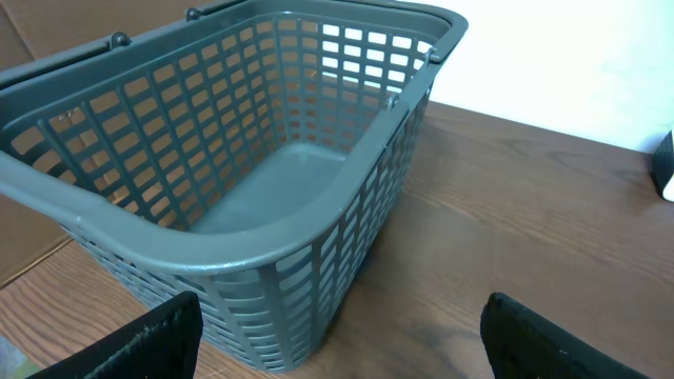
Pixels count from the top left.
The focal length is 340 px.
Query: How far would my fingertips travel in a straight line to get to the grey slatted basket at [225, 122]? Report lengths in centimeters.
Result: I'd put it at 44.6 centimetres.
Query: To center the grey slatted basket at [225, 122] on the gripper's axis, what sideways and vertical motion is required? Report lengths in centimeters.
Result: Move 16.4 centimetres left and 5.7 centimetres down.
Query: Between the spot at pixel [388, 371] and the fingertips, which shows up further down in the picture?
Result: The spot at pixel [388, 371] is further down in the picture.
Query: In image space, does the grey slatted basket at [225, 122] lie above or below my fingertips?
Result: The grey slatted basket at [225, 122] appears above the fingertips in the image.
